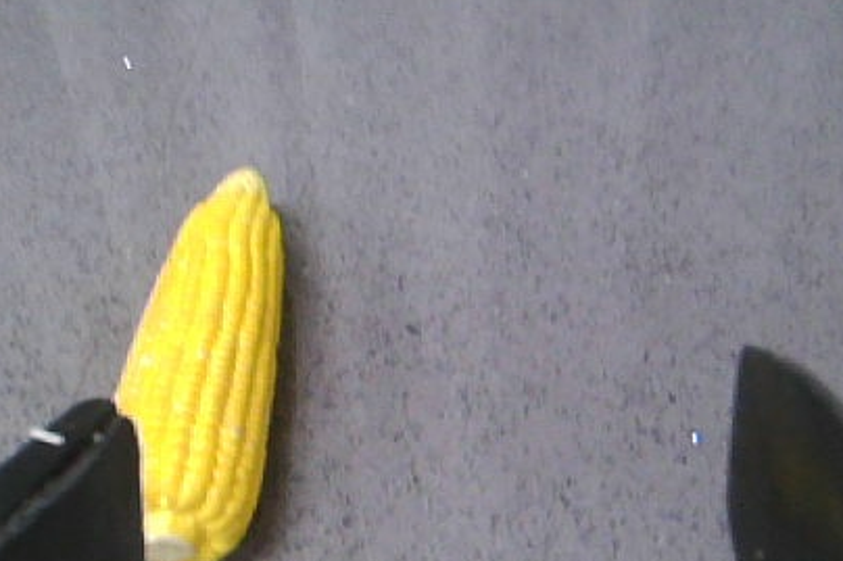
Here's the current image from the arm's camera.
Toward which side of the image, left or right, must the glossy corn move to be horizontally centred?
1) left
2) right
2) right
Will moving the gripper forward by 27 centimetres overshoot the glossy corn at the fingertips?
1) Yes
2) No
1) Yes
